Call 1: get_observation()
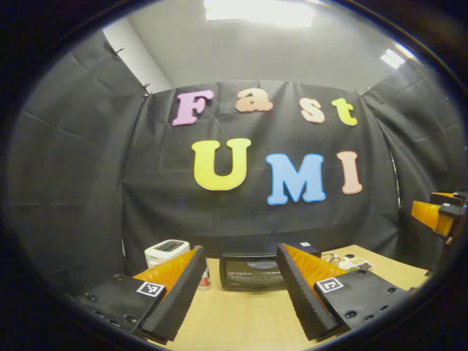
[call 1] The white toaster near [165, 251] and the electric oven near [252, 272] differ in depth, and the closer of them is the electric oven.
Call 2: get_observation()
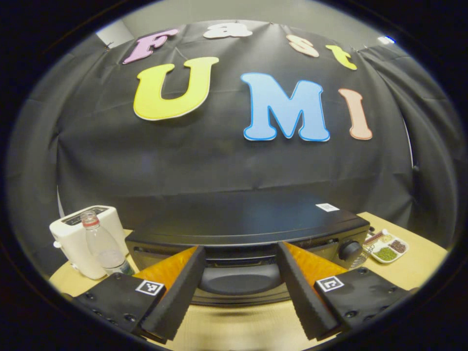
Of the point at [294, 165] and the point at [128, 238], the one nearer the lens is the point at [128, 238].
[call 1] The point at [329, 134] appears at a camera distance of 92.9 cm.
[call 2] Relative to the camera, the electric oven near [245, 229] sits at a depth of 18.7 cm.
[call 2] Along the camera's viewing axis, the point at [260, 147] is 52.2 cm out.
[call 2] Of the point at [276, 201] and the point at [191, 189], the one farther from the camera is the point at [191, 189].
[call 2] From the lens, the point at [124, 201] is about 50.9 cm away.
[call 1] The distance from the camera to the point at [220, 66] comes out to 168.5 cm.
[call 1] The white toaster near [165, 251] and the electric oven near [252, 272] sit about 36.0 cm from each other.
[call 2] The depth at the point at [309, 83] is 52.1 cm.
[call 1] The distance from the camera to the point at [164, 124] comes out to 105.0 cm.
